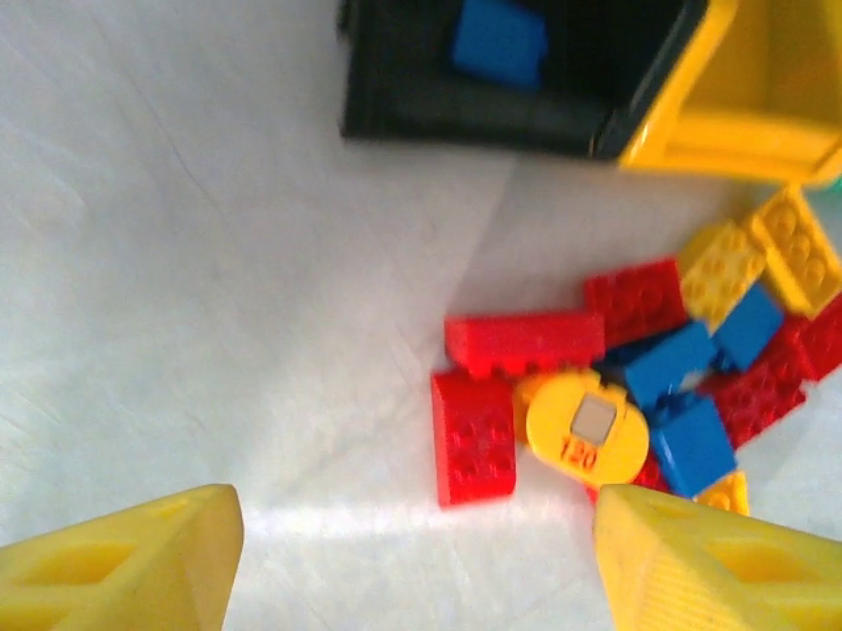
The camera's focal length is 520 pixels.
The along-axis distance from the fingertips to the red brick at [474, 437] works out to 0.107 metres.
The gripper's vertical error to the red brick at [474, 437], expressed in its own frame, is 0.070 metres down.
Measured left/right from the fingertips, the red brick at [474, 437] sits 0.025 metres to the right.
